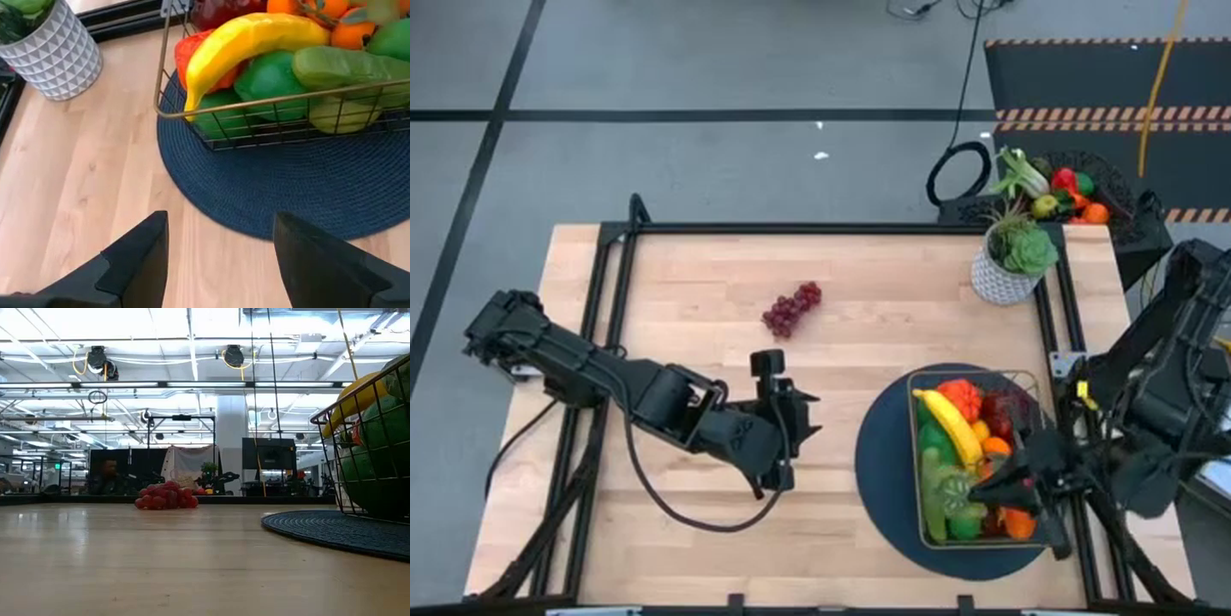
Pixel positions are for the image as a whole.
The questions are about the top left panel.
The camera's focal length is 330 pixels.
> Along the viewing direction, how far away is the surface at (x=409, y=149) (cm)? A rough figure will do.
36 centimetres
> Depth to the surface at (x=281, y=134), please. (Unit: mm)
399 millimetres
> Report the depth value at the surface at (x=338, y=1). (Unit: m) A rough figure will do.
0.33 metres
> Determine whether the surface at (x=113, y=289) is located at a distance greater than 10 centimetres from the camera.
no
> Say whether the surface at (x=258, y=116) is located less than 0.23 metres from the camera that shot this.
no
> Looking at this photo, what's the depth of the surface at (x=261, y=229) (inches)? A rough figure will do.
14 inches
